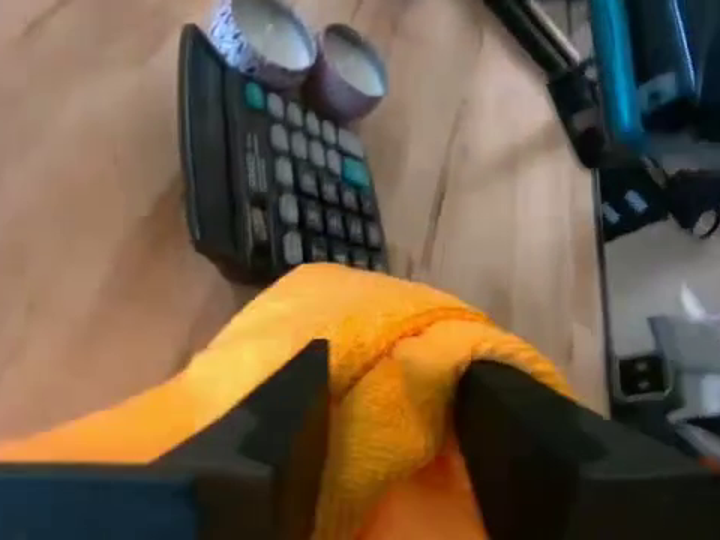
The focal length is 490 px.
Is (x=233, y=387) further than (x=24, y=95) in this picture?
No

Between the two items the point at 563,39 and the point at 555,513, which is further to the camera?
the point at 563,39

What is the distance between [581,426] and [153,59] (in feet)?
0.932

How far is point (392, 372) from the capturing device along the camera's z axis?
0.099 metres

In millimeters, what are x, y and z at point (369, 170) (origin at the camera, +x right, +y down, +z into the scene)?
(6, -68, 333)

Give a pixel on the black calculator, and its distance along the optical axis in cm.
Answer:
(287, 186), 26.4 cm

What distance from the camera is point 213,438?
0.061 meters

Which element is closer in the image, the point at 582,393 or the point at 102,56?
the point at 102,56

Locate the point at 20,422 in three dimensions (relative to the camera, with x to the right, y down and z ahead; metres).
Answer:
(-0.125, 0.056, 0.172)

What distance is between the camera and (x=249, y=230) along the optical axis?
0.231m

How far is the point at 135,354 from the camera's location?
8.18 inches

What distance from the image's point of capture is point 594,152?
265 mm

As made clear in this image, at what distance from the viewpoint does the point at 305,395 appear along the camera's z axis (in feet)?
0.245

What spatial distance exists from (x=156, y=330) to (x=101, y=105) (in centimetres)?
11.6

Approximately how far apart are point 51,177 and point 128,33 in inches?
4.09

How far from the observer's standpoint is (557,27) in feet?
2.291

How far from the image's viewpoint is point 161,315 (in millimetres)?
221

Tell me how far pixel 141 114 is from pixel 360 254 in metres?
0.140
